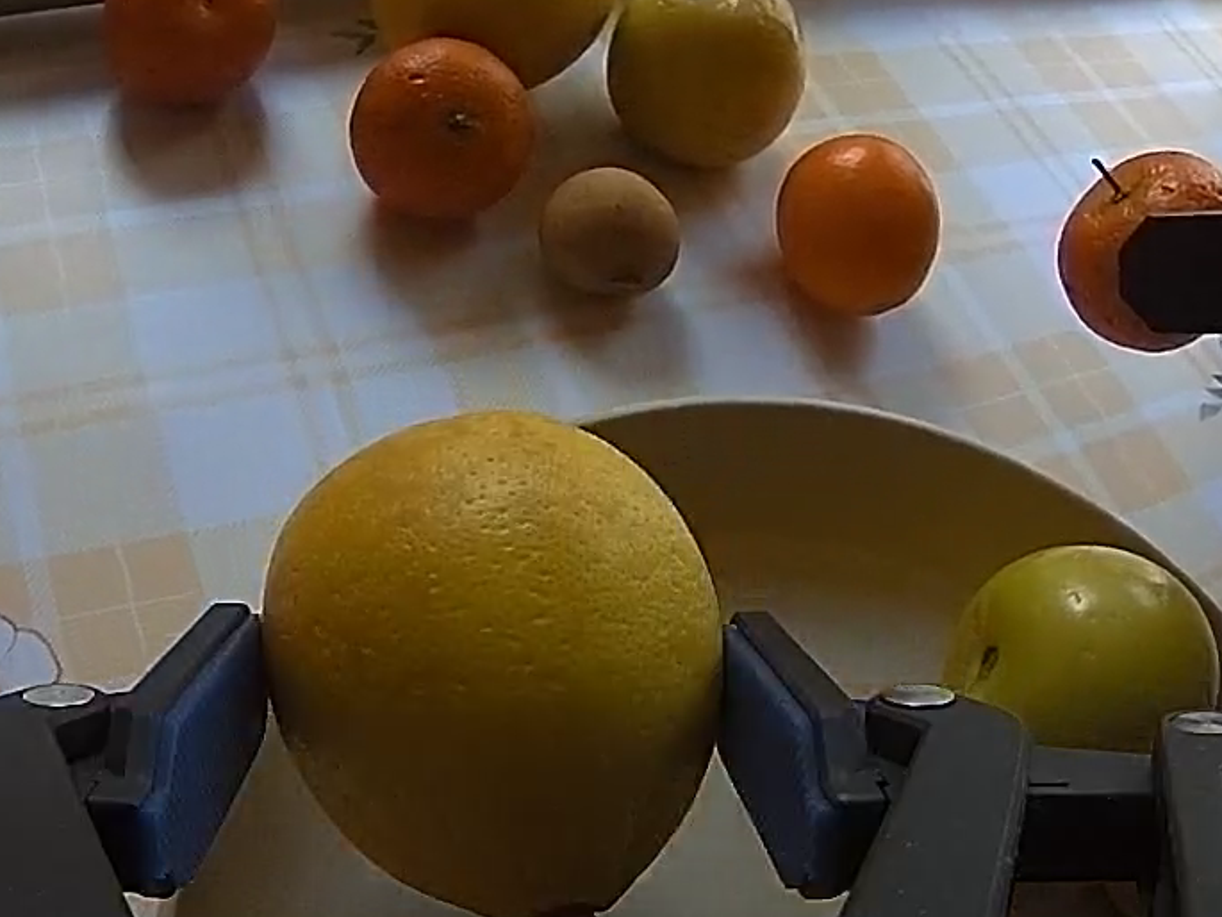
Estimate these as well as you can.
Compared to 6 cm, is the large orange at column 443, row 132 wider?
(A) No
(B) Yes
A
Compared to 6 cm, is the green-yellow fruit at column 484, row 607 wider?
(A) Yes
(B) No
B
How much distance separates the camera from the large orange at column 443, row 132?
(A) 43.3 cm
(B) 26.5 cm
B
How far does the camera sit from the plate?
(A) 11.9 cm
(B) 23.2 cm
B
